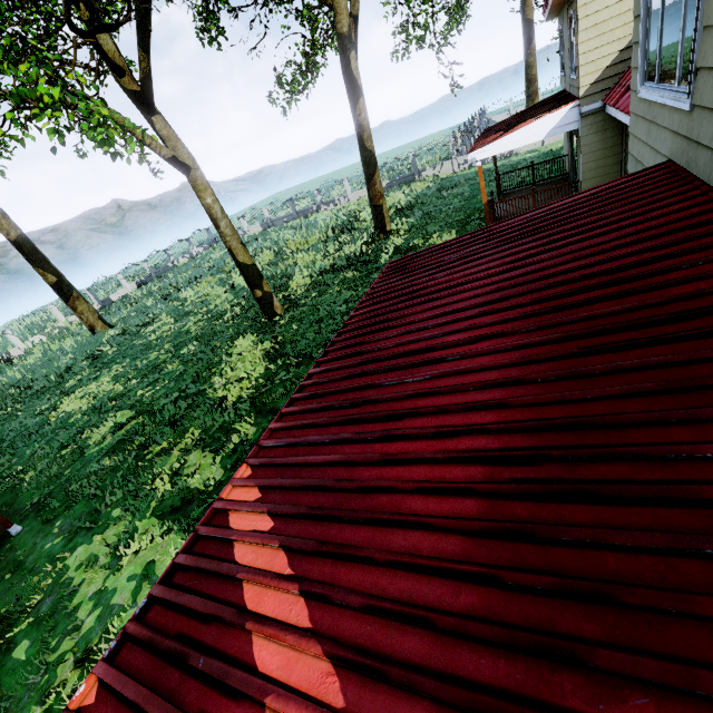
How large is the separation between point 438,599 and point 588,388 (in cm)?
120

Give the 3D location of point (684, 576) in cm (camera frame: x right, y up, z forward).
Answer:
(95, -64, 104)

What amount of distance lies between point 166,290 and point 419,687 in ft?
105

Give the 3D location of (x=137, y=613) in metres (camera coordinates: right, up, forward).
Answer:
(-1.16, -1.36, 1.89)

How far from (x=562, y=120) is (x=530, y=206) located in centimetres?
366

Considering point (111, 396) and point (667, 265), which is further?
point (111, 396)

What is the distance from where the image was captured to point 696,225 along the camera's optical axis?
2414 millimetres

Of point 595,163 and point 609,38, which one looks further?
point 595,163

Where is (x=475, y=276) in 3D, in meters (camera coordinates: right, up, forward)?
(1.15, 0.77, 3.46)

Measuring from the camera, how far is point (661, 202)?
9.63ft

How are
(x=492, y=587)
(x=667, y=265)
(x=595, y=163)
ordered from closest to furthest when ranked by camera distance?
1. (x=492, y=587)
2. (x=667, y=265)
3. (x=595, y=163)

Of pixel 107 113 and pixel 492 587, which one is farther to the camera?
pixel 107 113

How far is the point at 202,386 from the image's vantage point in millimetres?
11539

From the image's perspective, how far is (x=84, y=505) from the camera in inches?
333

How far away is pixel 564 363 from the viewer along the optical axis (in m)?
1.95

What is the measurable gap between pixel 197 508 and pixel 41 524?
15.9 ft

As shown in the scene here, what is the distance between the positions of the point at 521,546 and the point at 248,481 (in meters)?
1.72

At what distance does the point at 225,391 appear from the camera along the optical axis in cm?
1078

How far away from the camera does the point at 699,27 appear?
2.69 metres

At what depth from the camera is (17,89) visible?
225 inches

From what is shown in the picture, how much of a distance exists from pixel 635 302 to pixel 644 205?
61.1 inches

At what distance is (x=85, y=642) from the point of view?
18.0ft

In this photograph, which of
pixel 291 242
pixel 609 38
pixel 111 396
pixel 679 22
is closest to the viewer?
pixel 679 22
